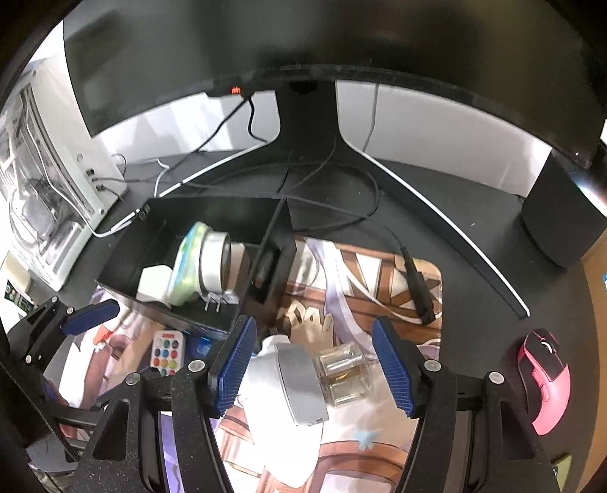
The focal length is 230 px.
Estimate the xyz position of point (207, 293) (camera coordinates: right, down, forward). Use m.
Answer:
(-0.087, 0.025, 0.173)

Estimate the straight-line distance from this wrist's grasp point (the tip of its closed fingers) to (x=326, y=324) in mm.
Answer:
73

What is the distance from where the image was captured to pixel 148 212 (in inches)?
8.52

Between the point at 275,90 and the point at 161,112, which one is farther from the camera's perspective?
the point at 161,112

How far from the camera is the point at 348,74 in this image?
11.5cm

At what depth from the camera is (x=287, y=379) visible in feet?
0.398

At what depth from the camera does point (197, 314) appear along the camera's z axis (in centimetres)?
20.7

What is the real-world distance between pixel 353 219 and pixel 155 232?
0.243 m

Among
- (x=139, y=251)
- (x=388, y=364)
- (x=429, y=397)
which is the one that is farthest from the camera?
(x=139, y=251)

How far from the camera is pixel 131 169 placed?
0.447 metres

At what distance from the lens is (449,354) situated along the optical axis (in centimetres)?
17.4

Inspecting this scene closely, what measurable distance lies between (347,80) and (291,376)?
191mm

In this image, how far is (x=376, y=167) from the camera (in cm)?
29.0

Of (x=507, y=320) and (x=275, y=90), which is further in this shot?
(x=507, y=320)

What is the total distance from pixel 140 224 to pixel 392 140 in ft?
1.557

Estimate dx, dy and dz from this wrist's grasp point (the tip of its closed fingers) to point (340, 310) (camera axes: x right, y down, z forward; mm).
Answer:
(22, 6, 76)

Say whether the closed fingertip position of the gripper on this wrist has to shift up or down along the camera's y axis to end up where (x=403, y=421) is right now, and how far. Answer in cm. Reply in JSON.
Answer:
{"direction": "down", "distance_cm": 9.1}

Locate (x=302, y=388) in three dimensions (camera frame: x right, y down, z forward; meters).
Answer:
(-0.007, 0.072, 0.119)

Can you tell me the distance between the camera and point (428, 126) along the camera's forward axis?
0.379 metres

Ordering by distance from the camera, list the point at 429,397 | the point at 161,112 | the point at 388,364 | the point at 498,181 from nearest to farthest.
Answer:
the point at 429,397 < the point at 388,364 < the point at 498,181 < the point at 161,112

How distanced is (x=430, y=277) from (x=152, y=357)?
29.4 cm

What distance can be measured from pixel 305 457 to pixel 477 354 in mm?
178

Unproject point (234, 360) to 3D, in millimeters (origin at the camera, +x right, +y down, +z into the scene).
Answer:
(-33, 40, 86)

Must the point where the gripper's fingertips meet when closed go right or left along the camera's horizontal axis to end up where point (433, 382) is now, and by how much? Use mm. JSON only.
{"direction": "right", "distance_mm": 40}

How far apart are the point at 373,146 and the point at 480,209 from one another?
0.271 metres

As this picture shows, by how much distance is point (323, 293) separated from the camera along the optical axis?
216 millimetres
